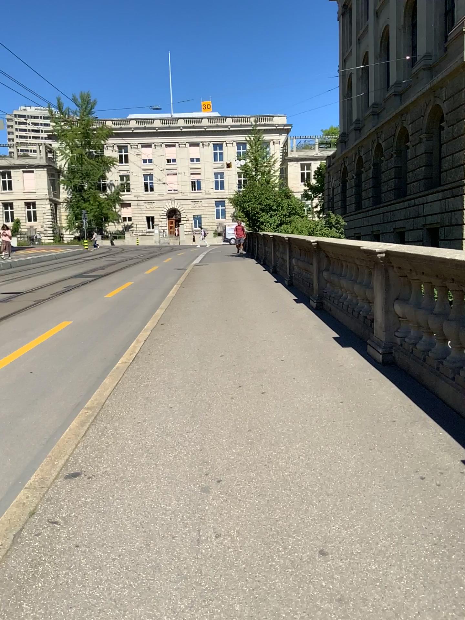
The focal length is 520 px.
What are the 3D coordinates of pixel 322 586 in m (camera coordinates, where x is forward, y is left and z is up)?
(1.94, -0.33, -1.04)

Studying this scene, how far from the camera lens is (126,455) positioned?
10.2 feet

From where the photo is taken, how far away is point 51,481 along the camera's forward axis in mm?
2871

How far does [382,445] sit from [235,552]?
1249 millimetres

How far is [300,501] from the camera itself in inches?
99.3

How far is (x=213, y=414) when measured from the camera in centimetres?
363

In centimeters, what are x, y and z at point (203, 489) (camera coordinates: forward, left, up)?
(270, 16, -95)

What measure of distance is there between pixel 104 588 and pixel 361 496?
4.10 ft

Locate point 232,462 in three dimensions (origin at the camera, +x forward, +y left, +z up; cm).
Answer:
(299, 1, -89)

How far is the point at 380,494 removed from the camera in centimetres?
253

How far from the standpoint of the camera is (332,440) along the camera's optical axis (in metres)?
3.15

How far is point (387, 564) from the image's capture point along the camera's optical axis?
6.66ft

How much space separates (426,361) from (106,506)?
102 inches

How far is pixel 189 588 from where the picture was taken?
1977 millimetres

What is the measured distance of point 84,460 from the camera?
10.1 feet
